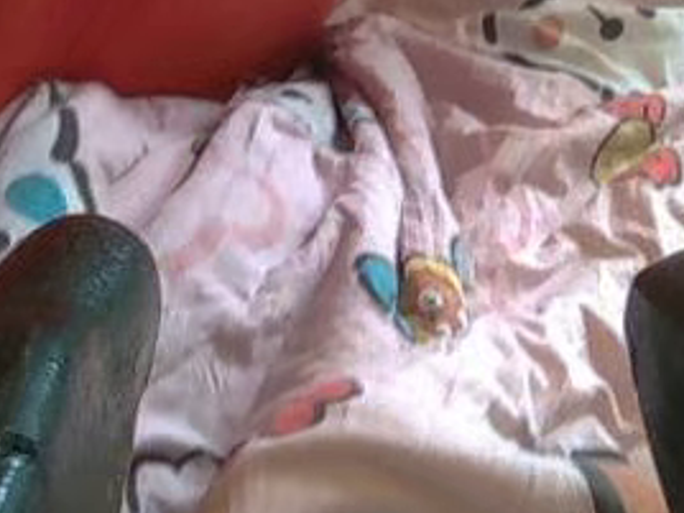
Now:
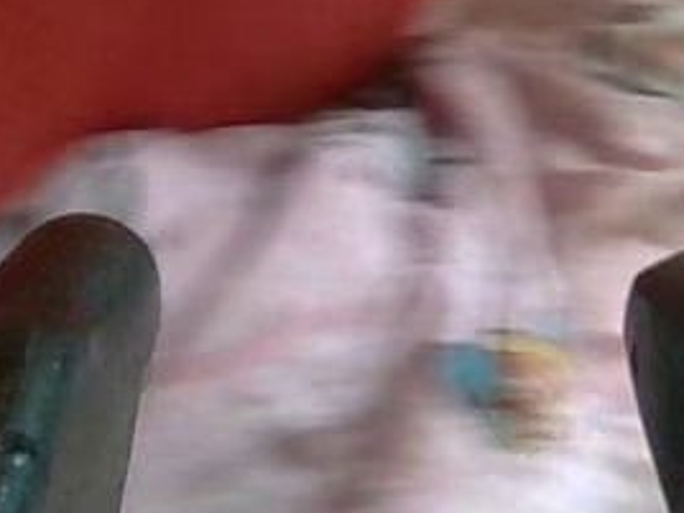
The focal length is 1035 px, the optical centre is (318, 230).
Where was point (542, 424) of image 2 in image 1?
[447, 324]
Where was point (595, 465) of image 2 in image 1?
[492, 347]
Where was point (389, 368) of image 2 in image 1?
[312, 279]
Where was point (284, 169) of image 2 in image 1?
[215, 120]
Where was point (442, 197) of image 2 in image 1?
[355, 149]
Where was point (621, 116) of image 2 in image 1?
[507, 84]
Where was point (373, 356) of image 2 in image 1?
[299, 269]
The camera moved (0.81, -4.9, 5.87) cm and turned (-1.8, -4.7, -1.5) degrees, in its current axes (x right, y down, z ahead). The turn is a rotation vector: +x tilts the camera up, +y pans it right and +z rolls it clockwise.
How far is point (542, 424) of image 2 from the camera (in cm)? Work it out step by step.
Same point in image 1: (447, 324)
Lens distortion: small
Without the rotation = (447, 324) rotated by (1.8, 4.7, 1.5) degrees = (532, 297)
Parallax in y = 297 - 424 = -127 px
Pixels from centre = 297 - 230 = 67 px
Depth = (focal length * move down - pixels from centre * move ahead) / parallax = (1035 * (-4.9) - 67 * 5.87) / (-127) = (-5071.5 - 393.29) / (-127) = -5464.79 / (-127) = 43.0 cm
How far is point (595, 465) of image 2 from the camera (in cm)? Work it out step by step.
Same point in image 1: (492, 347)
Lens distortion: small
Without the rotation = (492, 347) rotated by (1.8, 4.7, 1.5) degrees = (577, 322)
Parallax in y = 322 - 465 = -143 px
Pixels from centre = 322 - 230 = 92 px
Depth = (focal length * move down - pixels from centre * move ahead) / parallax = (1035 * (-4.9) - 92 * 5.87) / (-143) = (-5071.5 - 540.04) / (-143) = -5611.54 / (-143) = 39.2 cm
